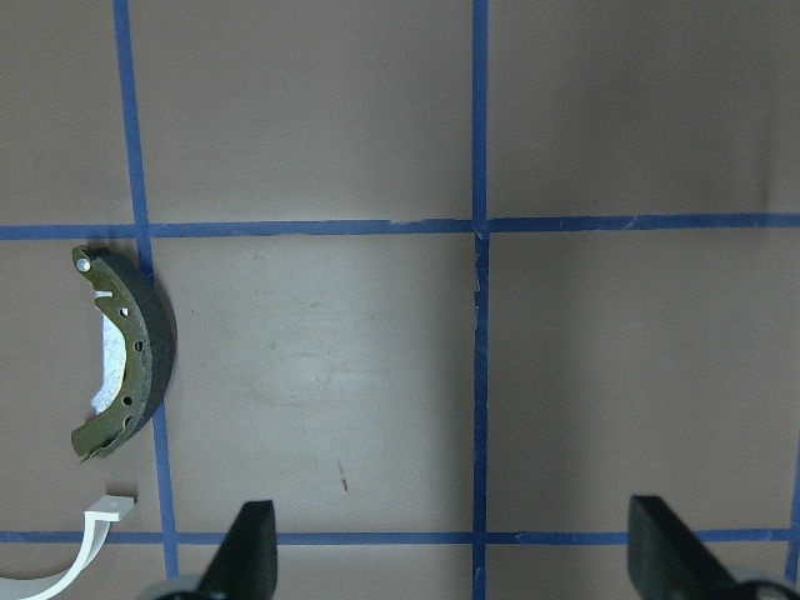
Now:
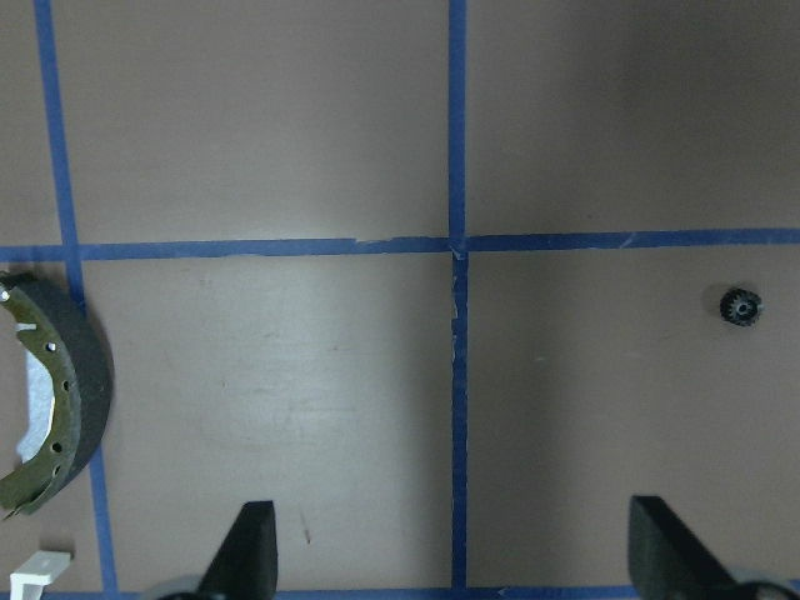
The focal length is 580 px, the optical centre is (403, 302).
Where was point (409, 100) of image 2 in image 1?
[439, 99]
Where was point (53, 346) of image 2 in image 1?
[126, 311]
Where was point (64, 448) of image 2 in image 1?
[134, 400]
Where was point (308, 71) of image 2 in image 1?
[351, 73]
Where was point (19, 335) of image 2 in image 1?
[96, 302]
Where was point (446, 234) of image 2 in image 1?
[470, 217]
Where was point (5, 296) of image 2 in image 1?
[86, 267]
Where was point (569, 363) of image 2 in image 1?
[577, 331]
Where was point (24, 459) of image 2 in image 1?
[97, 411]
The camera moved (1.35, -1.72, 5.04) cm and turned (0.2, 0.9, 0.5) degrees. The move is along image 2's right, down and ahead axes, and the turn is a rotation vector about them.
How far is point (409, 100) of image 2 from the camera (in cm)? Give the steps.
Match in image 1: (439, 99)
Lens distortion: small
Corrected for the turn = (439, 99) rotated by (-0.2, -0.9, -0.5) degrees = (428, 101)
Shift in x = 428 - 409 = 19 px
Pixels from centre = 428 - 403 = 25 px
Depth = (focal length × move right - pixels from centre × move ahead) / shift = (580 × 1.35 - 25 × 5.04) / 19 = (783 - 126) / 19 = 657 / 19 = 34.6 cm
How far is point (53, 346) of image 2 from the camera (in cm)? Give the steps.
Match in image 1: (126, 311)
Lens distortion: small
Corrected for the turn = (126, 311) rotated by (-0.2, -0.9, -0.5) degrees = (115, 316)
Shift in x = 115 - 53 = 62 px
Pixels from centre = 115 - 403 = -288 px
Depth = (focal length × move right - pixels from centre × move ahead) / shift = (580 × 1.35 - (-288) × 5.04) / 62 = (783 - (-1451.52)) / 62 = 2234.52 / 62 = 36.0 cm
